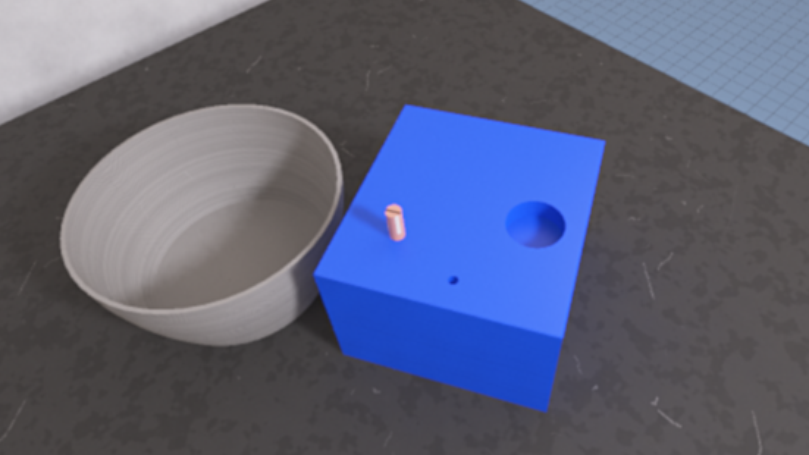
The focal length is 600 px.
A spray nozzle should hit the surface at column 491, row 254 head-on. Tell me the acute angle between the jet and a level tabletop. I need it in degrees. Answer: 90°
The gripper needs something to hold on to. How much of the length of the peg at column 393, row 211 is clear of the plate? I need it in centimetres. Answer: 1.5 cm
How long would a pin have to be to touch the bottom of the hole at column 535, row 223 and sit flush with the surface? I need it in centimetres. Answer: 1.0 cm
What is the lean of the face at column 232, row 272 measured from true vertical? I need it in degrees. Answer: 90°
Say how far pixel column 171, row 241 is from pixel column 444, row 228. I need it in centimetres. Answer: 17.5 cm
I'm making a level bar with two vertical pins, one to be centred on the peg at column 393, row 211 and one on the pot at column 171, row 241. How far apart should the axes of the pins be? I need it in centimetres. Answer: 9.8 cm
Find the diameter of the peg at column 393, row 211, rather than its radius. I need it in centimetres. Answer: 0.6 cm
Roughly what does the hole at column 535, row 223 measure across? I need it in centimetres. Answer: 2.5 cm
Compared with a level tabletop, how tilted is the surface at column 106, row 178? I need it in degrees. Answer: 84°
